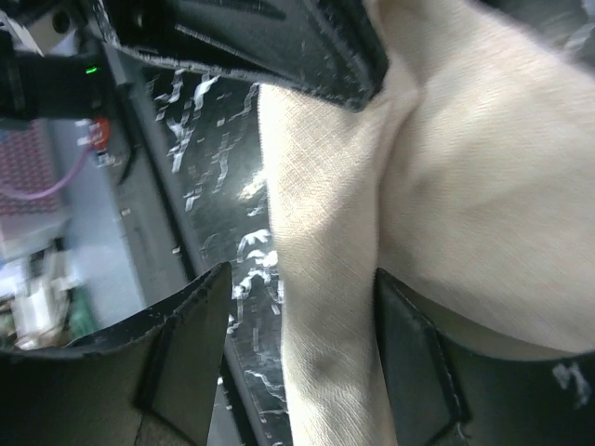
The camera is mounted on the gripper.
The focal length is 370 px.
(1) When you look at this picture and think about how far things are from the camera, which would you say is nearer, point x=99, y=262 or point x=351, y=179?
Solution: Point x=351, y=179.
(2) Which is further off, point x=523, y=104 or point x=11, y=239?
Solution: Point x=11, y=239.
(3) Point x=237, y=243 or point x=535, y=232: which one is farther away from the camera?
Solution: Point x=237, y=243.
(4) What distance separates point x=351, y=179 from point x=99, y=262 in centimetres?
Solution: ~51 cm.
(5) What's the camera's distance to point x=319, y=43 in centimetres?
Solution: ~10 cm.
